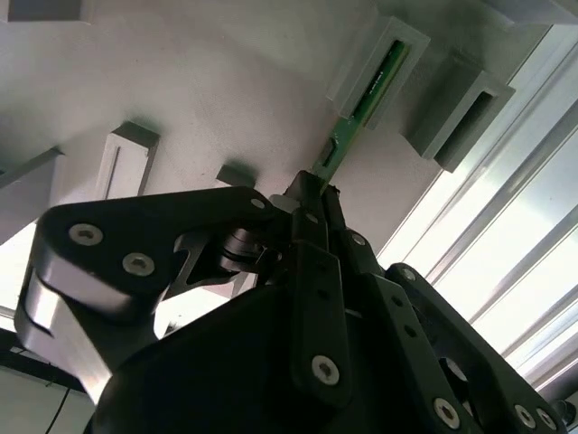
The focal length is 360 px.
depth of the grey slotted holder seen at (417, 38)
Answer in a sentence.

I'd say 114 mm.

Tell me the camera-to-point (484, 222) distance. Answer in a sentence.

I'd say 182 mm.

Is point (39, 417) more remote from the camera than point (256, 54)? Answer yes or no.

yes

